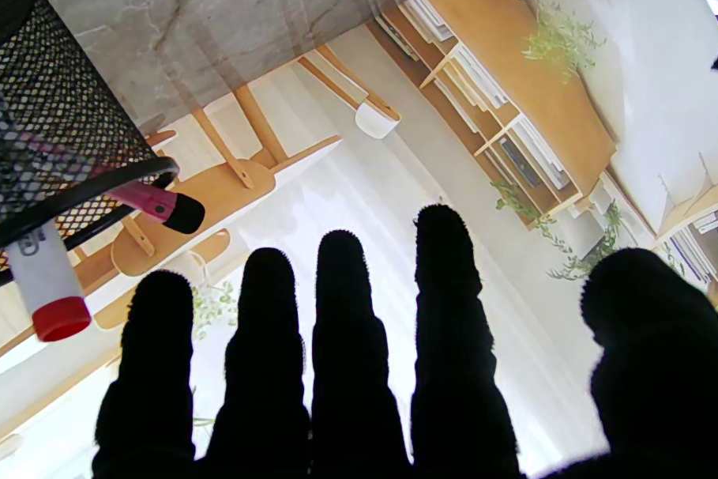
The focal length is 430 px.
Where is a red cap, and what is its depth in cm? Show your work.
Position in the image: (61, 318)
Edge pixels: (55, 300), (67, 336)
Apparent size = √((67 - 55)² + (336 - 300)²) = 38 px
Physical size ≈ 1.1 cm
Distance = focal length · physical size / apparent size = 430 · 1.1 / 38 = 12.4 cm
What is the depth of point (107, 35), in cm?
24.3
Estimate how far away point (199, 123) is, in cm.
46.7
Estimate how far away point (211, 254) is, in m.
0.432
